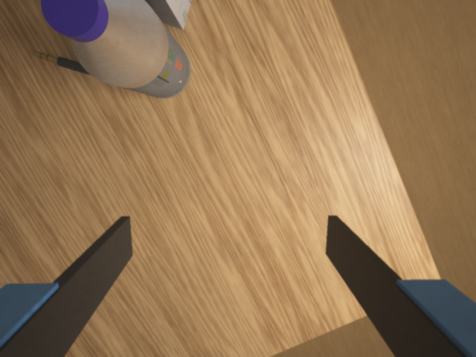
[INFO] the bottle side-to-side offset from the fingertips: Left: 6.8 centimetres.
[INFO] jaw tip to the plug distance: 32.9 centimetres.
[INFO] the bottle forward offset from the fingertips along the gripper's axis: 7.0 centimetres.
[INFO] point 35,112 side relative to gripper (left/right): Left.
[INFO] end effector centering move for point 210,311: Left: 2.9 centimetres / down: 21.3 centimetres.
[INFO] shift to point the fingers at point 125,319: Left: 14.8 centimetres / down: 22.5 centimetres.
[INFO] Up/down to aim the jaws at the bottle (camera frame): Up.
